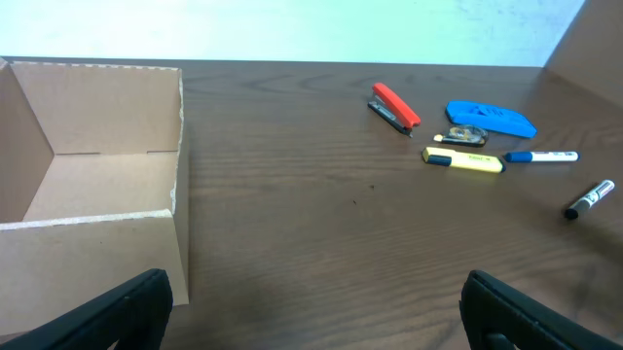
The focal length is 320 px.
### Relative to the gripper, how far over to the left or right is the yellow highlighter?
17.5 cm to the right.

### What's the along-axis gap between the gripper tips and the yellow highlighter?
32.0 cm.

